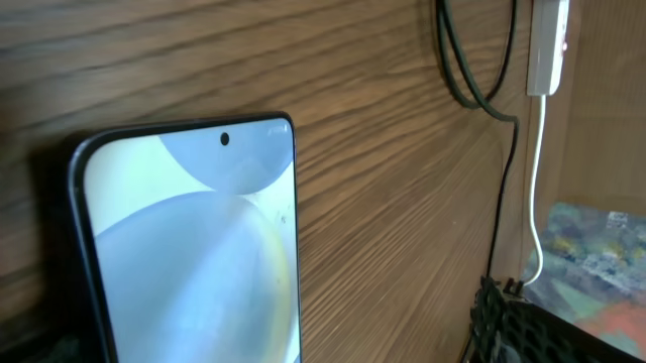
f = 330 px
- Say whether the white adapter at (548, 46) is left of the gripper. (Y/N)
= N
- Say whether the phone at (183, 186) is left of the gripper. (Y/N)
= Y
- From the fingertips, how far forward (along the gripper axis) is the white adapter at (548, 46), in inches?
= 12.7
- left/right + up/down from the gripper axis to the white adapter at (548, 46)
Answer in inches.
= 9.9 to the right; 1.9 up
